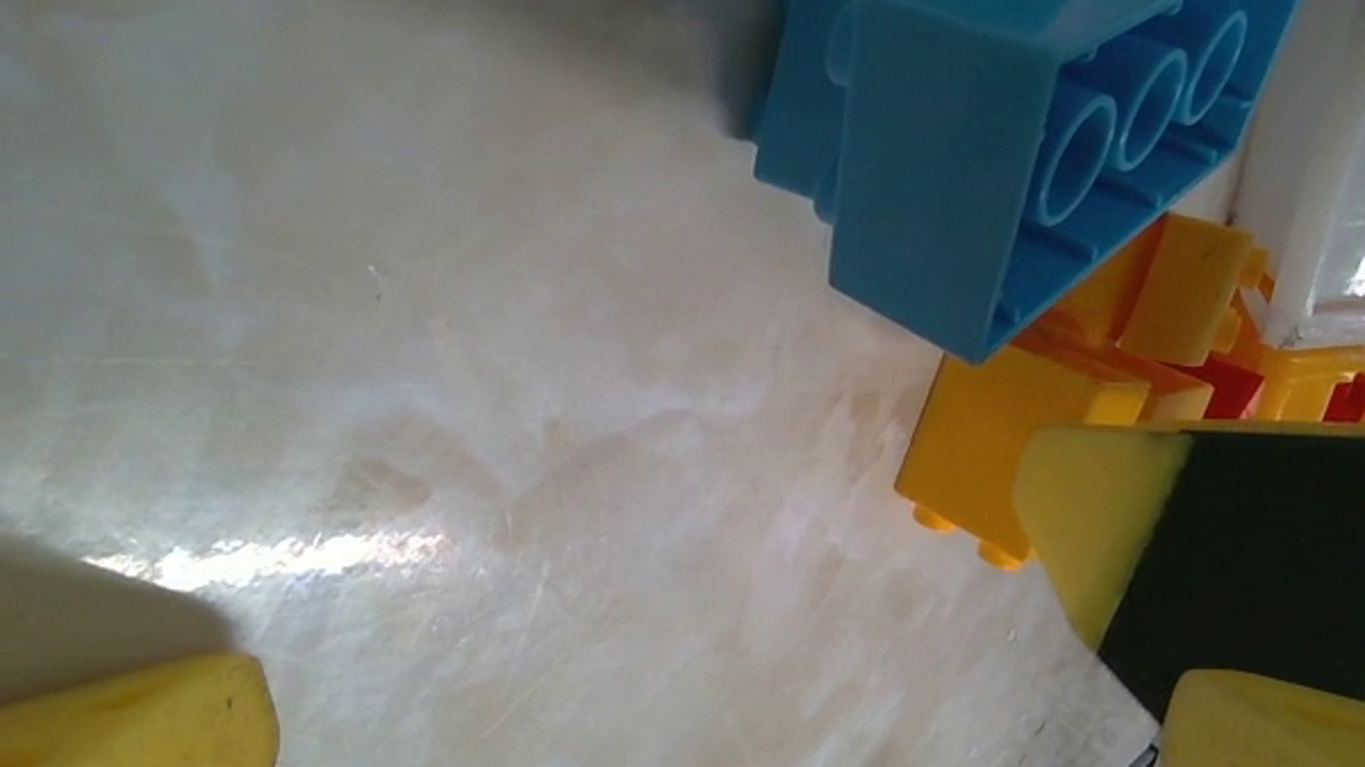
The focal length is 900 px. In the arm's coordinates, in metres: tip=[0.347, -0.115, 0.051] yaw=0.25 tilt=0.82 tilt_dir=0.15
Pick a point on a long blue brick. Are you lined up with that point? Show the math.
Long blue brick: at (1049, 37)
Going straight down, the gripper lands at: (510, 544)
Error right in the image ≈ 0.024 m
Error up in the image ≈ 0.065 m
Image right, in the arm's axes = (cos(yaw), sin(yaw)) = (cos(0.25), sin(0.25)) = (0.969, 0.247)
Image up, in the arm's axes = (-sin(yaw), cos(yaw)) = (-0.247, 0.969)
Move = error right · image right + error up · image up = 0.024 · (0.969, 0.247) + 0.065 · (-0.247, 0.969) = (0.007, 0.069) m
Goal = tip + move = (0.347, -0.115) + (0.007, 0.069) = (0.354, -0.046) m
Length of the move = √(0.007² + 0.069²) = 0.069 m
Lined up (within 0.02 m)? 0.069 ≥ 0.02, so no
